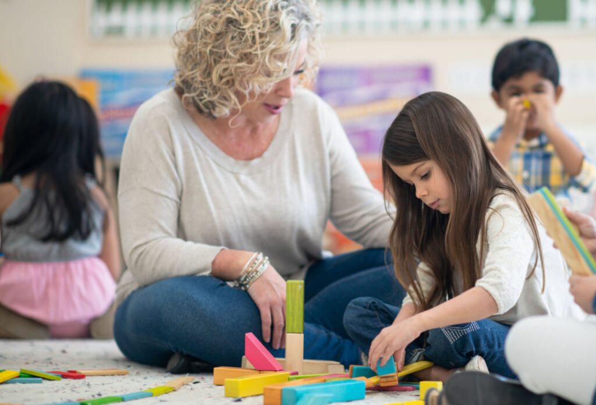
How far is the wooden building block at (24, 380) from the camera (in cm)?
331.6
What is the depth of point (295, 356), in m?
3.32
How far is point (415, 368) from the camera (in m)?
3.30
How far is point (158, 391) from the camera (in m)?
3.22
